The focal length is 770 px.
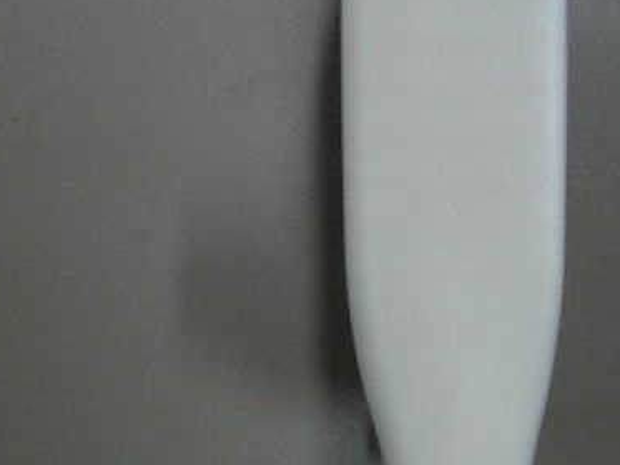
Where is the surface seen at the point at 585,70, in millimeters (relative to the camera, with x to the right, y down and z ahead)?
(74, -43, 198)

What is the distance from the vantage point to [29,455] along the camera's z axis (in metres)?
0.22

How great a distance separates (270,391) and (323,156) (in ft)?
0.21

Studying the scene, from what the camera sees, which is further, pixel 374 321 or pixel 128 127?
pixel 128 127

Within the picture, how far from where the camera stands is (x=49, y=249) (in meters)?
0.22

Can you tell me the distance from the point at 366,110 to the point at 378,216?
0.02 meters

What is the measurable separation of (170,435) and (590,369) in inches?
4.50

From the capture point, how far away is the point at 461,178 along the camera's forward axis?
126 mm

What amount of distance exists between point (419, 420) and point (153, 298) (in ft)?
0.35

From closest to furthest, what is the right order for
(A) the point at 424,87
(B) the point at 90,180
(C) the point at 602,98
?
(A) the point at 424,87
(C) the point at 602,98
(B) the point at 90,180

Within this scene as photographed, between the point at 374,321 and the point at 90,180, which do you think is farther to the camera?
the point at 90,180

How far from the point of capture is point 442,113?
4.95 inches

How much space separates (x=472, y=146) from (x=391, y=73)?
1.8cm

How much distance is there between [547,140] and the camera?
12.7cm

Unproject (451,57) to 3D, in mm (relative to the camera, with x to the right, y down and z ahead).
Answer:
(24, -29, 125)

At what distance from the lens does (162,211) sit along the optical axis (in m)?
0.22

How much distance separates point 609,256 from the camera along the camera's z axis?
19.9 centimetres

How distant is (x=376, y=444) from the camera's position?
0.20 meters

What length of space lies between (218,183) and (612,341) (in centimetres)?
11.4

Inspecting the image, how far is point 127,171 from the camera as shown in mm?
217

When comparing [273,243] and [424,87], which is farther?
[273,243]

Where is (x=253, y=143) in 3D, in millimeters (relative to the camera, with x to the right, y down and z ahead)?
(-15, -24, 211)

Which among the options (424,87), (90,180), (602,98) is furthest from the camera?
(90,180)
